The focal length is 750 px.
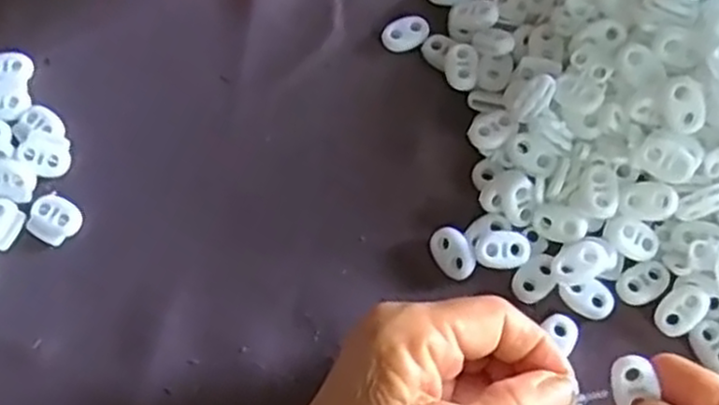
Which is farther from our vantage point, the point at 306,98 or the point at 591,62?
the point at 306,98

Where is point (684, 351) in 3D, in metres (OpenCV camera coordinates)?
(0.128, 0.058, 0.291)

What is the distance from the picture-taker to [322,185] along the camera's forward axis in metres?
0.33

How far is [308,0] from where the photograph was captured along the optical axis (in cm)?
36.6

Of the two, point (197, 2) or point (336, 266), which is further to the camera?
point (197, 2)

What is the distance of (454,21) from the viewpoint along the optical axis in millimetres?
348

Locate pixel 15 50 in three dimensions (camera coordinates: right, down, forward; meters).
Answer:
(-0.162, -0.072, 0.361)

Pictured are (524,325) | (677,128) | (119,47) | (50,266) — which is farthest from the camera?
(119,47)

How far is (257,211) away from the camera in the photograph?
0.33 metres

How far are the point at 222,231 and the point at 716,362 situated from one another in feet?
0.68

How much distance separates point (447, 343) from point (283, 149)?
133mm

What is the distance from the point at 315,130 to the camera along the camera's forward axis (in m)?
0.34

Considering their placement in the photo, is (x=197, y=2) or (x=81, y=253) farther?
(x=197, y=2)

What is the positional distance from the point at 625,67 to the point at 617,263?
0.259ft

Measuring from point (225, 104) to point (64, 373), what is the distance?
0.13 meters

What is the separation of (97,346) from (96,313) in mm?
14

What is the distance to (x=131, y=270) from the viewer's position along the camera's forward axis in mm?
318

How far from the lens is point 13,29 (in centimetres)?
36.7

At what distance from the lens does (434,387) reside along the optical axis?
9.39 inches

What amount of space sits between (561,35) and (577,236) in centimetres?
8.8

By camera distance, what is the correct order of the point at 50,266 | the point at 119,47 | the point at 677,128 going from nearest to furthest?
the point at 677,128 → the point at 50,266 → the point at 119,47

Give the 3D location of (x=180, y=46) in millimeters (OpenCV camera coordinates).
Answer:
(-84, -73, 357)

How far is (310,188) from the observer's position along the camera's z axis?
32.8cm
